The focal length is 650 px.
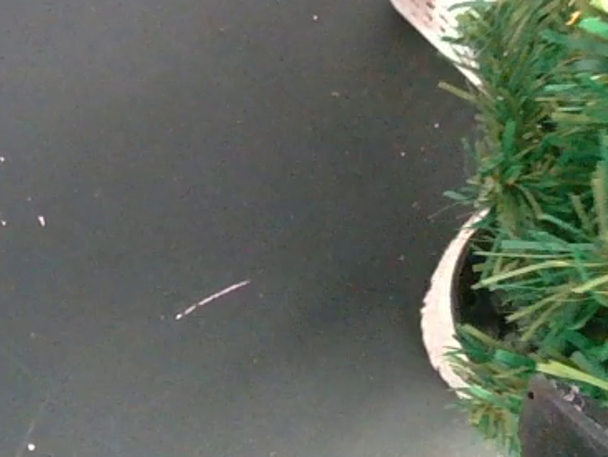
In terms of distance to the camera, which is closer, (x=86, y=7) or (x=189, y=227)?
(x=189, y=227)

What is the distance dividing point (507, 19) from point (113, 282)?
0.763 ft

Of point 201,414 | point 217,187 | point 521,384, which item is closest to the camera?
point 521,384

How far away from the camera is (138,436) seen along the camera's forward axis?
0.32 metres

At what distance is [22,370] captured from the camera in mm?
323

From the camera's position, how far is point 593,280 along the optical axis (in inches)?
5.49

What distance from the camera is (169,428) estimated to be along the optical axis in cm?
32.4

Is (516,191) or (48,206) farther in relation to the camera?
(48,206)

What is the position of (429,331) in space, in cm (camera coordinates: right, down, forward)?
(6.4, 5.3, 34.3)

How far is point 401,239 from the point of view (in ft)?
1.18

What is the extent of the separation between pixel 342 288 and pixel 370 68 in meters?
0.13

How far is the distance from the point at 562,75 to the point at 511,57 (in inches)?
1.54

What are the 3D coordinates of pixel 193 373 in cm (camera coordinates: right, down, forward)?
(-5.7, 7.3, 33.1)

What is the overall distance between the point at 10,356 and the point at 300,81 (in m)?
0.22

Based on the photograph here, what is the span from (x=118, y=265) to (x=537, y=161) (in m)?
0.23

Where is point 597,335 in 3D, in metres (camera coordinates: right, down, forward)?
(0.065, 0.024, 0.152)

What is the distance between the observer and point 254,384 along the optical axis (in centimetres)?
33.3

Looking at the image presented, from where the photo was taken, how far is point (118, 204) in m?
0.35

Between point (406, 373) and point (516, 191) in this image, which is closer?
point (516, 191)

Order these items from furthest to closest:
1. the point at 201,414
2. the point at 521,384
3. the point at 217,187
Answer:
1. the point at 217,187
2. the point at 201,414
3. the point at 521,384

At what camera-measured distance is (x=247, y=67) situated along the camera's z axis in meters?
0.38

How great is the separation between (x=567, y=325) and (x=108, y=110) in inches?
11.29

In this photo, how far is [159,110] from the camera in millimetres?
367
